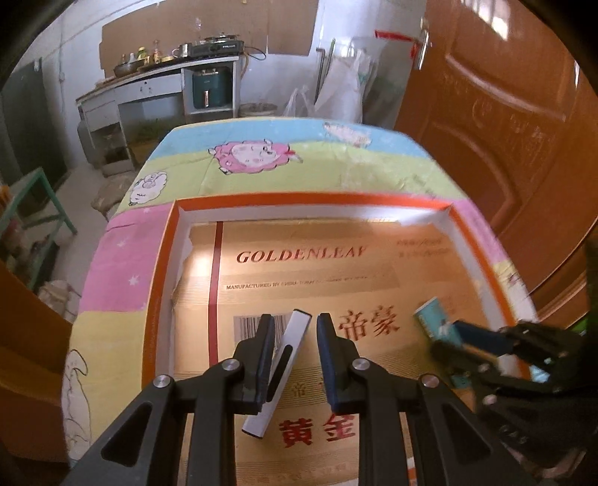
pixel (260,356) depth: 8.6cm
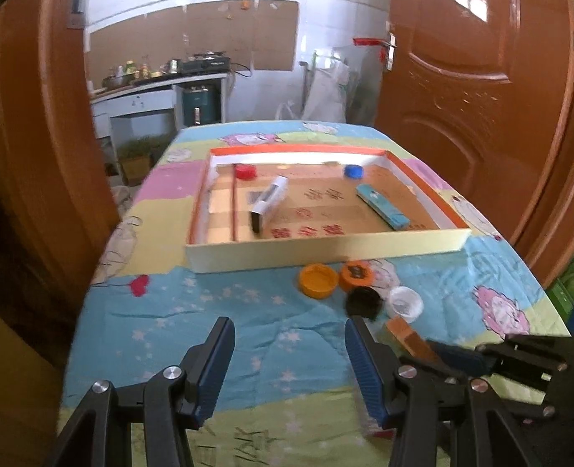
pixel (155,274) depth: 20.6cm
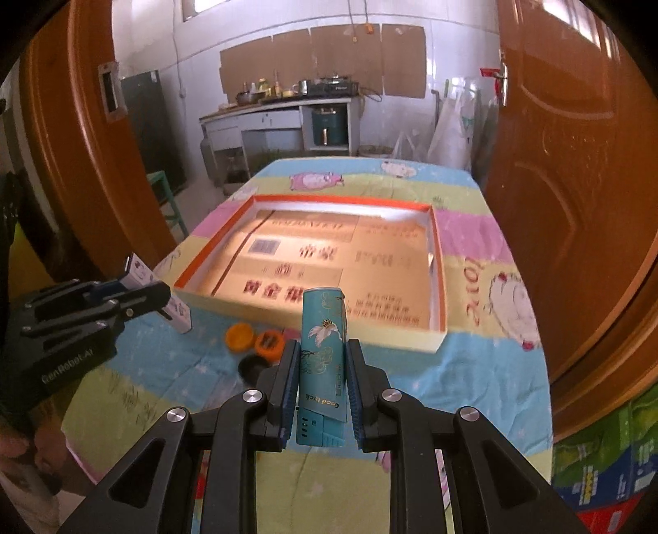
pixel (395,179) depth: 49.2cm
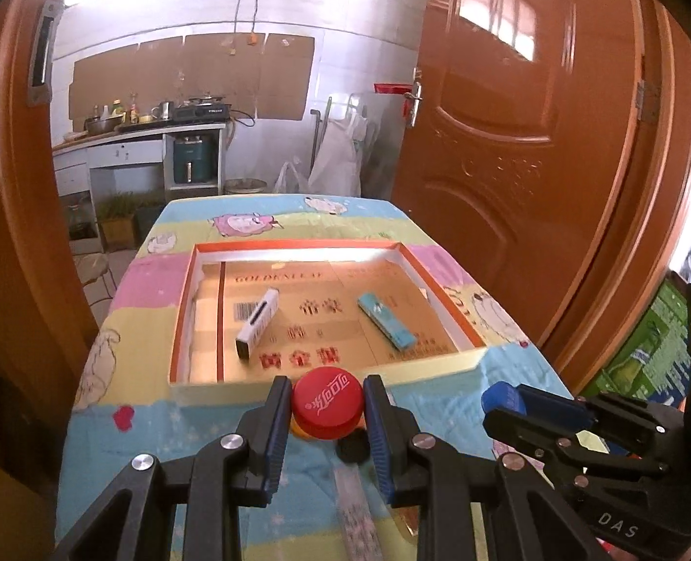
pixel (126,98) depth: 135.8cm
